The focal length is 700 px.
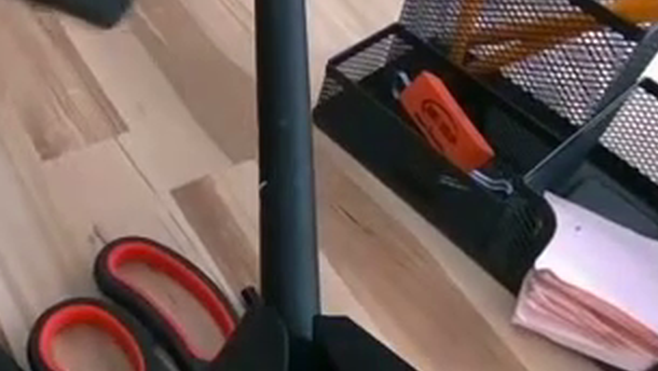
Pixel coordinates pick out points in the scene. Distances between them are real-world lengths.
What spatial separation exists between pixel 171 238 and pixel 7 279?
6.8 cm

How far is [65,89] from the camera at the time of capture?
0.332 m

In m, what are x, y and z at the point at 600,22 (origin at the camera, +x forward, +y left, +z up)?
(0.292, -0.105, 0.063)

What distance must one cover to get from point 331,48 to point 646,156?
6.47 inches

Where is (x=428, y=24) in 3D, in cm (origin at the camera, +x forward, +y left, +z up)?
(33.9, -4.5, 7.5)

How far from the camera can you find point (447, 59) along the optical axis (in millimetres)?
339

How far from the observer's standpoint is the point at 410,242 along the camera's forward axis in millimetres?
317

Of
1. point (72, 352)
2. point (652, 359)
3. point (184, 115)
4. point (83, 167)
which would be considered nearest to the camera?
point (72, 352)

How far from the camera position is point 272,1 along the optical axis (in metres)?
0.118

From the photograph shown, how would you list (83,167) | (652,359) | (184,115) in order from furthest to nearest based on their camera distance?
(184,115) → (83,167) → (652,359)

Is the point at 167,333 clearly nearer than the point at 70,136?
Yes

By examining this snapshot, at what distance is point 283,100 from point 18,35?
29.1 centimetres

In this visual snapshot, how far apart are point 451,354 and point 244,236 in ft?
0.320

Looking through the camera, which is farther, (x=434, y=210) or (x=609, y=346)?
(x=434, y=210)

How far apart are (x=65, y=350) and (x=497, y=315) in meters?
0.176

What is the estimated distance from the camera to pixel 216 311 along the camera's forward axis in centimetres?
26.8

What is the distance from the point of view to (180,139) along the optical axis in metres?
0.327

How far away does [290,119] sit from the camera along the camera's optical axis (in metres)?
0.109

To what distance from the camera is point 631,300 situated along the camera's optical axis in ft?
0.916

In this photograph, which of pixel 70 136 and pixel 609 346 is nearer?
pixel 609 346

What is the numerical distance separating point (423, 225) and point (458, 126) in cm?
4.7

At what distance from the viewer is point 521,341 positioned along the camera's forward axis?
29.6cm

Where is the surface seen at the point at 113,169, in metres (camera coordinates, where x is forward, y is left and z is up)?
(0.308, 0.098, 0.007)
